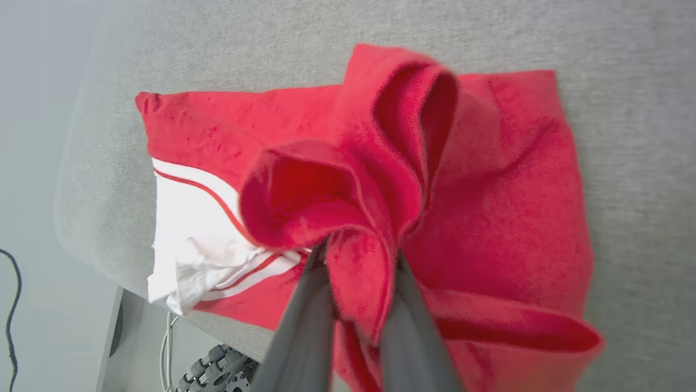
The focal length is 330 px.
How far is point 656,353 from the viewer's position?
117 millimetres

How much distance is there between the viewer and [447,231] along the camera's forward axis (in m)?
0.15

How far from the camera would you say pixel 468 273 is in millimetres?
144

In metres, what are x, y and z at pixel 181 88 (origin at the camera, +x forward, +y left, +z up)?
(0.319, 0.159, 0.103)

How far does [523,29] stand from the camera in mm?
155

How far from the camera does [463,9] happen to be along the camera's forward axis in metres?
0.17

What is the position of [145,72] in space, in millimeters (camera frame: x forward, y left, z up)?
(377, 230, 141)

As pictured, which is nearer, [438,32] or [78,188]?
[438,32]

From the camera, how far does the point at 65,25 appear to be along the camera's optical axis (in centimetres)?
76.2

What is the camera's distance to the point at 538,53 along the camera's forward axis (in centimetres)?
15.0

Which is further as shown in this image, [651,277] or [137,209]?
[137,209]

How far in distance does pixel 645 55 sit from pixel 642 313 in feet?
0.33

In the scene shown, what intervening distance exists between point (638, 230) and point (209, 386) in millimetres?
576

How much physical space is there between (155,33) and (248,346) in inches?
14.59

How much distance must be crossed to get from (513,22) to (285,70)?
0.491ft

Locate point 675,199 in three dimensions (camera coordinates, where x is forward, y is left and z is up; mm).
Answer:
(117, -121, -1)

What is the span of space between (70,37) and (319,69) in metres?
0.88

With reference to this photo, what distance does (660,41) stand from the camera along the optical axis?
126 mm

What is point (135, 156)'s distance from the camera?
14.00 inches

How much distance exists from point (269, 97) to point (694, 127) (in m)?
0.22

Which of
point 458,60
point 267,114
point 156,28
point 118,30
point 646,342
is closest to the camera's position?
point 646,342

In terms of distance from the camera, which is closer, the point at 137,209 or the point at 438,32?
the point at 438,32

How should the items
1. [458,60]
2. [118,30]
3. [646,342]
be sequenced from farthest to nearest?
[118,30] > [458,60] > [646,342]
